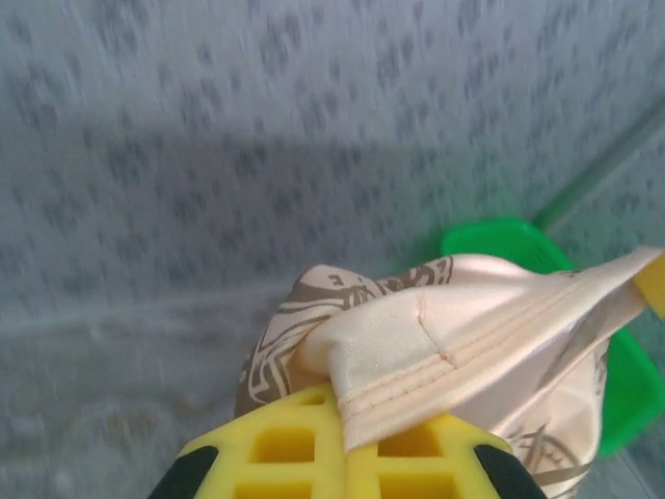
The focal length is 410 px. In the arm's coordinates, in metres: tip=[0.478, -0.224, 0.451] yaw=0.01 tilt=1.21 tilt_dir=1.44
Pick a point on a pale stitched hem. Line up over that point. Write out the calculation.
Pale stitched hem: pixel (457, 353)
Spot straight below the gripper: (343, 403)
Offset right in the picture: about 0.016 m
Offset up in the picture: about 0.004 m
Picture right, in the arm's axes = (cos(yaw), sin(yaw)) = (cos(0.01), sin(0.01)) = (1.000, 0.010)
Picture up, in the arm's axes = (-sin(yaw), cos(yaw)) = (-0.010, 1.000)
Move = offset right * picture right + offset up * picture up = 0.016 * (1.000, 0.010) + 0.004 * (-0.010, 1.000) = (0.016, 0.004) m
Target = tip + move = (0.478, -0.224) + (0.016, 0.004) = (0.494, -0.220) m
Distance to move = sqrt(0.016^2 + 0.004^2) = 0.016 m
Already lined up (within 0.02 m)? 0.016 < 0.02, so yes
